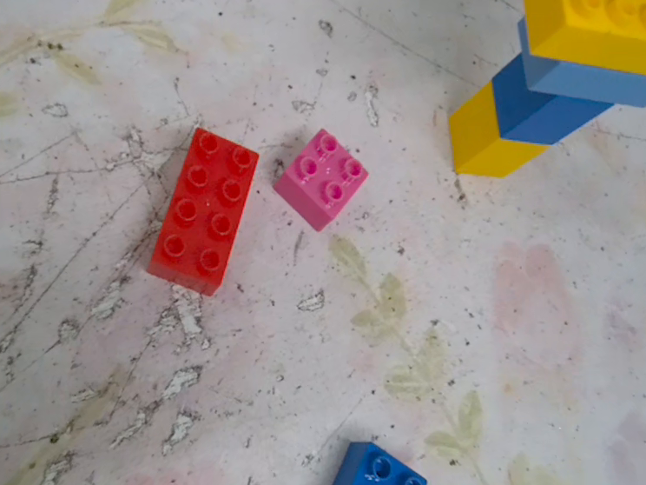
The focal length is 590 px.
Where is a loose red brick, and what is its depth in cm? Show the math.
Position in the image: (207, 211)
Edges: (181, 286), (231, 141)
Apparent size = √((231 - 181)² + (286 - 141)²) = 153 px
Actual size ≈ 6.7 cm
Distance = focal length × actual size / apparent size = 590 × 6.7 / 153 = 25.8 cm
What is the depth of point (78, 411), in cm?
24.0
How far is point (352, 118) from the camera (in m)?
0.313
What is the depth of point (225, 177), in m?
0.264
